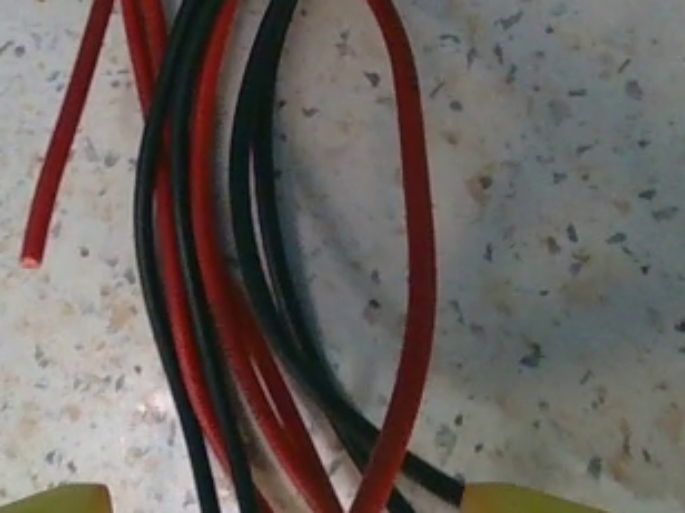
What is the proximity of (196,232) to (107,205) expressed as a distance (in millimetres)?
20

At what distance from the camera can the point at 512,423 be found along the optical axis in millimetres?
128

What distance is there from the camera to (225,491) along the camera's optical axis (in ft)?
0.47

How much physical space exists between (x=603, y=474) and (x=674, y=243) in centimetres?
3.3

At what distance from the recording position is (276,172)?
0.14 metres

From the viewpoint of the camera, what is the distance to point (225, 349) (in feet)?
0.46

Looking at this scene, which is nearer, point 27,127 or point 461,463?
point 461,463

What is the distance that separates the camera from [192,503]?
0.473 ft

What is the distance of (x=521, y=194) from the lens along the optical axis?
0.413ft

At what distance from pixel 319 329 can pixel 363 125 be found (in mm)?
32

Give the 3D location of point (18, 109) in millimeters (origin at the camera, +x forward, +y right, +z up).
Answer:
(152, -59, 27)

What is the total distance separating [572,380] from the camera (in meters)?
0.12

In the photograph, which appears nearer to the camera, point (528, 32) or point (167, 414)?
point (528, 32)

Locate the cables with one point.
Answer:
[227,223]

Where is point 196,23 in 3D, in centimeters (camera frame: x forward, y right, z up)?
(13.2, -2.3, 3.6)

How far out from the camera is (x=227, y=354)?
0.454 ft
